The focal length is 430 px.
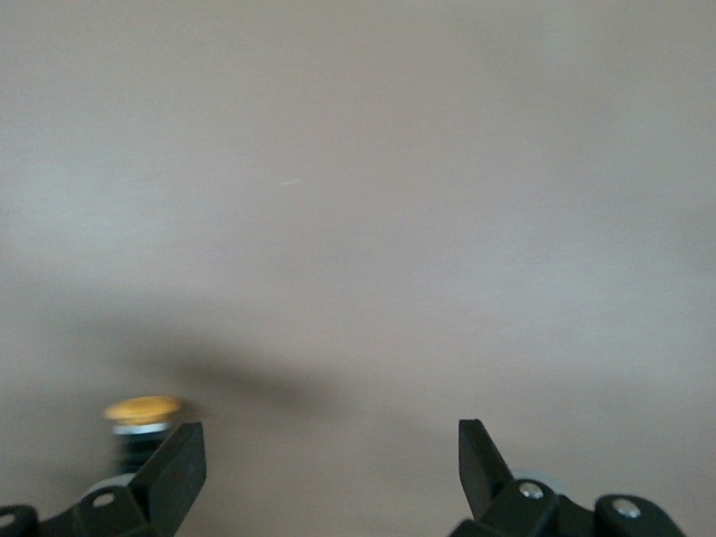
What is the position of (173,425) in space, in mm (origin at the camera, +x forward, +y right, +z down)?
(323, -140, 117)

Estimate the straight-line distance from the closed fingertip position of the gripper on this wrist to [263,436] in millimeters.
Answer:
189

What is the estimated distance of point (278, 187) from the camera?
340mm

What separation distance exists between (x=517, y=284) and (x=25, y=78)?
421 millimetres

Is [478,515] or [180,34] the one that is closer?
[478,515]

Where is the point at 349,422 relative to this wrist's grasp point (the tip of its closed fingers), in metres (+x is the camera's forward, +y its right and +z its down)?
(0.168, 0.003, 0.057)

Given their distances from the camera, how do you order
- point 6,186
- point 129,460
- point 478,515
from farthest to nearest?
point 6,186 > point 129,460 > point 478,515

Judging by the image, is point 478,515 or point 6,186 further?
point 6,186

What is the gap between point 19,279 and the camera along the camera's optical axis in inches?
12.95

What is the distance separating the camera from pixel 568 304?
0.343 m

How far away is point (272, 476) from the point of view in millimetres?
328

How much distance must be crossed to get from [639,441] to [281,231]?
32.7cm

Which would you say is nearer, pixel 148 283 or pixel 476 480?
pixel 476 480

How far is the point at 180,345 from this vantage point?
330 mm

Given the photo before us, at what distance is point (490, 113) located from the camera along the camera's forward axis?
0.350 metres

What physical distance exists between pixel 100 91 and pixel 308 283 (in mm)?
225

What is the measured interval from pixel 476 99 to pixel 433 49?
5.3 cm

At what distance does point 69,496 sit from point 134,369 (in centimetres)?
10.3

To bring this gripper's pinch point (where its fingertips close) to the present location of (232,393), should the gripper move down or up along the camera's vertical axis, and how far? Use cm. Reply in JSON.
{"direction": "down", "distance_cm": 3.4}

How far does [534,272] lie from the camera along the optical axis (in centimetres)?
34.4

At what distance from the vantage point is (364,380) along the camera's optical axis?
0.334m

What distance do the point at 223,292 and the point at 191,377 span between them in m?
0.069

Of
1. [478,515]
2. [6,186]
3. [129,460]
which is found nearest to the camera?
[478,515]

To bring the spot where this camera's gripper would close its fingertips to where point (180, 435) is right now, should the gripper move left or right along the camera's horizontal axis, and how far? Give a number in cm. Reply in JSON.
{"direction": "left", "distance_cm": 4.7}

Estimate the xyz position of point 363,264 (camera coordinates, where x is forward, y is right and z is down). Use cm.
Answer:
(34.0, 0.2, -0.4)

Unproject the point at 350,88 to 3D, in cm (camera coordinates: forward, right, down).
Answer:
(34.7, -0.8, -14.6)

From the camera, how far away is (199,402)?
0.328 metres
